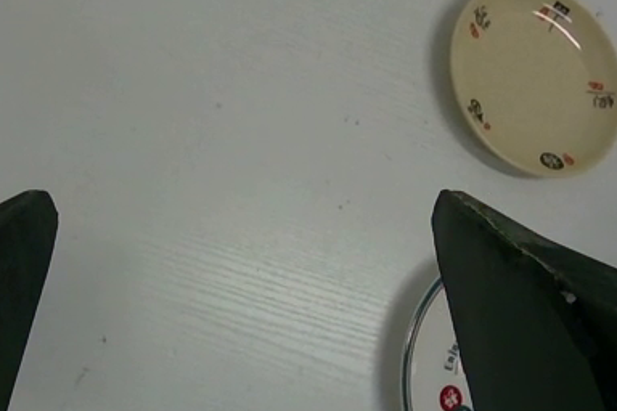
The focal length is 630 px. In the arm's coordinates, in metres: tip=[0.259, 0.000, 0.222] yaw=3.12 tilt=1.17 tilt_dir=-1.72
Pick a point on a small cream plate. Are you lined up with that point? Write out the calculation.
Small cream plate: at (534, 61)
Where the gripper would land, going straight down: (143, 264)
Offset right in the image ≈ 0.277 m
Offset up in the image ≈ 0.151 m
Image right, in the arm's axes = (cos(yaw), sin(yaw)) = (cos(3.12), sin(3.12)) = (-1.000, 0.022)
Image up, in the arm's axes = (-sin(yaw), cos(yaw)) = (-0.022, -1.000)
Move = offset right × image right + offset up × image up = 0.277 × (-1.000, 0.022) + 0.151 × (-0.022, -1.000) = (-0.280, -0.145) m
Goal = tip + move = (0.259, 0.000) + (-0.280, -0.145) = (-0.021, -0.145) m
Length of the move = √((-0.280)² + (-0.145)²) = 0.315 m
Lined up (within 0.02 m)? 0.315 ≥ 0.02, so no
